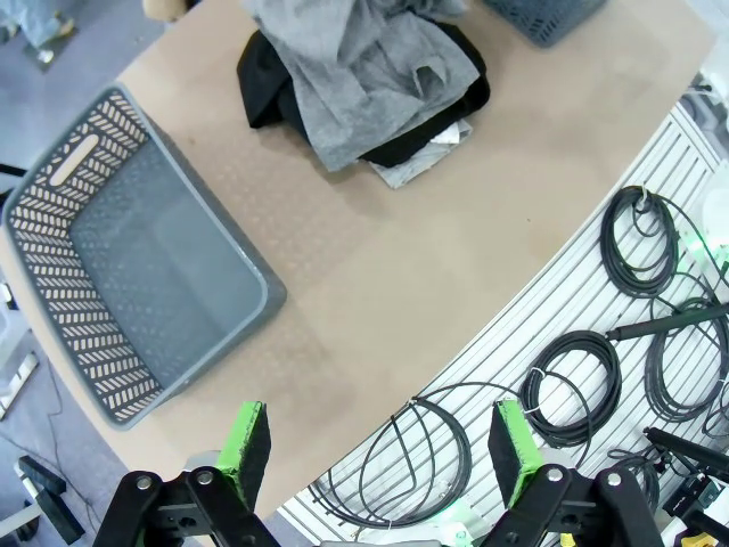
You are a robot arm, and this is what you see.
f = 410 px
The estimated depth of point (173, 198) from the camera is 46.4 centimeters.
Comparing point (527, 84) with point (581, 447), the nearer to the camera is point (527, 84).
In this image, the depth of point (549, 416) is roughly 57.8 centimeters.
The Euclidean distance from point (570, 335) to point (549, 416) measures 13.3 centimeters.
